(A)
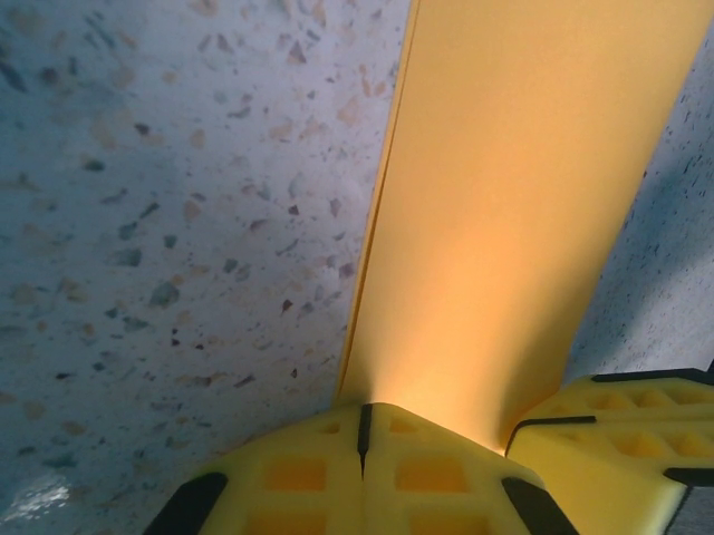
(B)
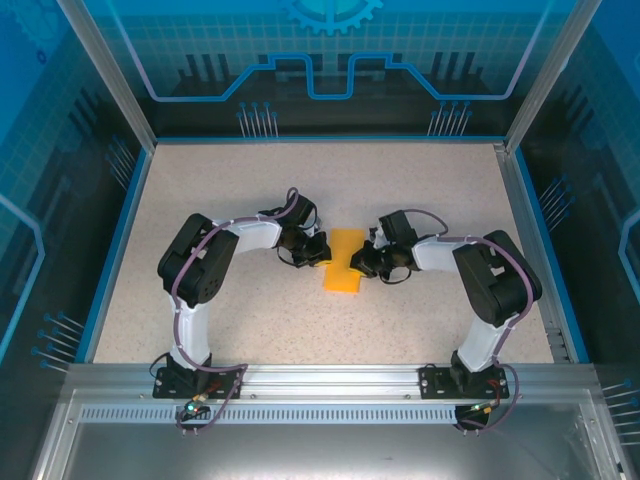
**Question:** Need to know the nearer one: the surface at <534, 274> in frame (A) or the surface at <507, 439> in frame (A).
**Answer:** the surface at <534, 274> in frame (A)

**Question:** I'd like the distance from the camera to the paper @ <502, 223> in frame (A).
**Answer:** 96 millimetres

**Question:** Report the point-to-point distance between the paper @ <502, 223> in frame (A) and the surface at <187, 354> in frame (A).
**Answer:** 70 millimetres

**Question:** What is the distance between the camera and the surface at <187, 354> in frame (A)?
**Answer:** 62 millimetres

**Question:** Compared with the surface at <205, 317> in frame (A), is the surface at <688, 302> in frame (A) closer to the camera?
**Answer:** nope

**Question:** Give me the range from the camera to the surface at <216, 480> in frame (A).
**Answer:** 62 millimetres

